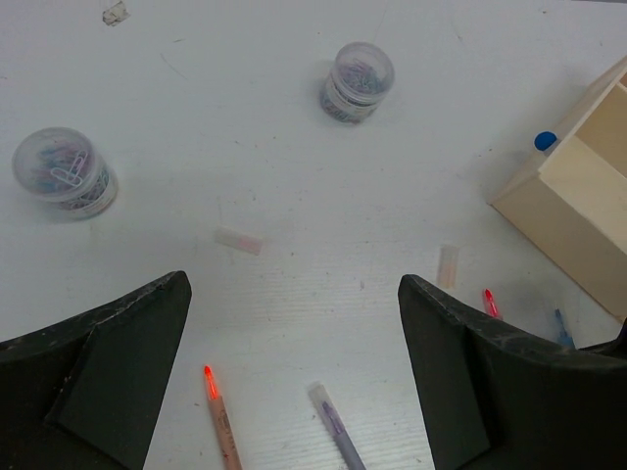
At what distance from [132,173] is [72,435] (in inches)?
12.14

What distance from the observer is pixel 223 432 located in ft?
0.964

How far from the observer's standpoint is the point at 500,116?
1.392 ft

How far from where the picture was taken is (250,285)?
33.5cm

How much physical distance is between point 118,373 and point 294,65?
379mm

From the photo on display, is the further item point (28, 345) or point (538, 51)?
point (538, 51)

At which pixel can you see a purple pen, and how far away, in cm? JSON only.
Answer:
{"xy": [338, 431], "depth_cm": 31.0}

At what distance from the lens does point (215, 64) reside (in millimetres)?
392

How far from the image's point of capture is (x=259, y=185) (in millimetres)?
362

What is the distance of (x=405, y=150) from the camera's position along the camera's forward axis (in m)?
0.395

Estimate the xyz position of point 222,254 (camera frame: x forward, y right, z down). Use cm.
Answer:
(34.0, -7.3, 1.4)

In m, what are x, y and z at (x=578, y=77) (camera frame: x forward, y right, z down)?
(0.456, 0.327, -0.193)

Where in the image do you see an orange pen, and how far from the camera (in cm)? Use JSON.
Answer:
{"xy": [223, 431], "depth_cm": 29.4}

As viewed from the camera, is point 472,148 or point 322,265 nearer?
point 322,265

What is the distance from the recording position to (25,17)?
377 mm

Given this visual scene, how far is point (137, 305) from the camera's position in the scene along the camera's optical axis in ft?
0.352

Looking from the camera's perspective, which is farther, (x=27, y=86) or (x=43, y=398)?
(x=27, y=86)

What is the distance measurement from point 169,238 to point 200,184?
0.057 m

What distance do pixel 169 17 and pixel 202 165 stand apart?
176mm
